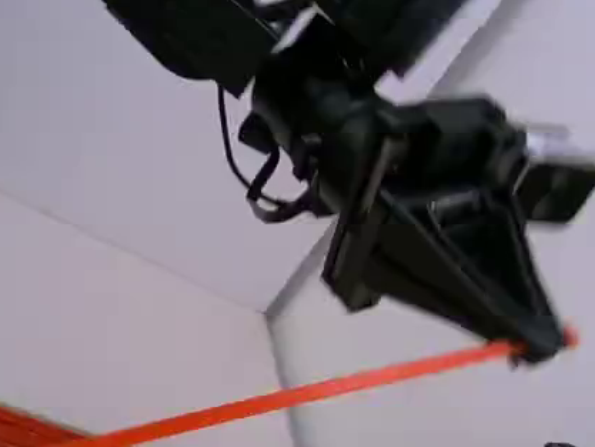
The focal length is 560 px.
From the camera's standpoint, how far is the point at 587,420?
1.641 ft

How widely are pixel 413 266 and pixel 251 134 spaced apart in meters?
0.132

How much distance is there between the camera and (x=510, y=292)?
0.777 ft

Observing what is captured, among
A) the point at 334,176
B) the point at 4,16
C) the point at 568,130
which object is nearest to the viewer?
the point at 334,176

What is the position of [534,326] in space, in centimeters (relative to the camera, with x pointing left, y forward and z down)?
(-9.0, 21.4, 3.9)

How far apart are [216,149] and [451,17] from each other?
0.641 meters

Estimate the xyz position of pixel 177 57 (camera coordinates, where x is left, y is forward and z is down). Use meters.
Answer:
(0.058, 0.276, -0.080)

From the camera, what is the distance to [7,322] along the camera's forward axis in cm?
62.7

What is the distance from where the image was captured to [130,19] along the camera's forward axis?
0.270 m

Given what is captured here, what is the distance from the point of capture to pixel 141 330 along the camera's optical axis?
2.552ft

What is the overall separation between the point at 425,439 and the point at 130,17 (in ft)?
1.797

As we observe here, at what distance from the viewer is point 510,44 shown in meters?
0.878

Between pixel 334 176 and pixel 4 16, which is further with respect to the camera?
pixel 4 16

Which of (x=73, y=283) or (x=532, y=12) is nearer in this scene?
(x=73, y=283)

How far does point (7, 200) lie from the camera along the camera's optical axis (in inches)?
33.02

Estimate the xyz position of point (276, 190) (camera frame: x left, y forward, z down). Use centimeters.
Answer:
(3.7, 94.9, -5.4)

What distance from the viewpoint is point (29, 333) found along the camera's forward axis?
2.079 feet

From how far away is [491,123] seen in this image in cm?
24.5

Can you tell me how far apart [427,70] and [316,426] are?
0.576 metres

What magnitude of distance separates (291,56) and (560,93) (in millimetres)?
559

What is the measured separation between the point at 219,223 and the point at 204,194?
0.059m

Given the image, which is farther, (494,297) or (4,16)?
(4,16)

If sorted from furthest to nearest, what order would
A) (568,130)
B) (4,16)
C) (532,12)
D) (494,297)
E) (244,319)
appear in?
1. (244,319)
2. (532,12)
3. (4,16)
4. (568,130)
5. (494,297)
